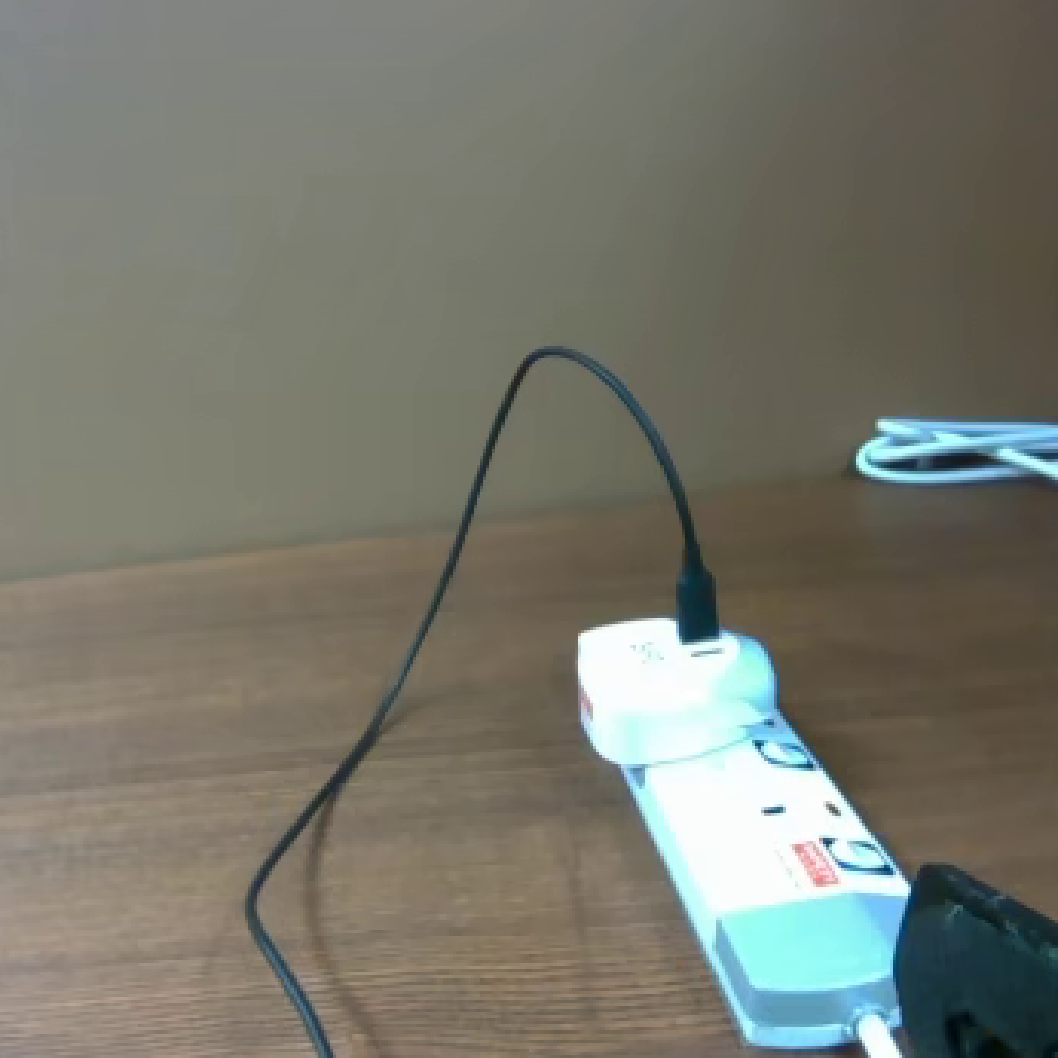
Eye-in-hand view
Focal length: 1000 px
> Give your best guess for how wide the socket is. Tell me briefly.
About 6.7 centimetres, judging by the image.
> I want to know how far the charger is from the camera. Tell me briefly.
Approximately 35.3 centimetres.
